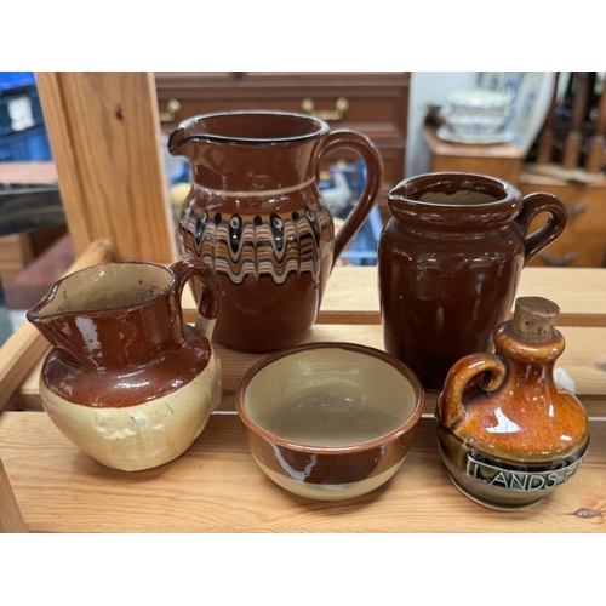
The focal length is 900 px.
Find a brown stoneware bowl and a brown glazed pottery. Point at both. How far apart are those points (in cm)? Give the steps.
Brown stoneware bowl: at (329, 418), depth ≈ 58.6 cm
Brown glazed pottery: at (266, 217), depth ≈ 58.9 cm
Gap across the image ≈ 13.7 cm
Depth gap = 58.9 - 58.6 = 0.3 cm
Straight-line distance = √(gap across the image² + depth gap²) = √(13.7² + 0.3²) = 13.7 cm
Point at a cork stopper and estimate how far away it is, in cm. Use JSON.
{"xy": [535, 318], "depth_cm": 50.8}
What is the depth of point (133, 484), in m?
0.553
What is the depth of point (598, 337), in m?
0.684
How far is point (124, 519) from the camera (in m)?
0.532
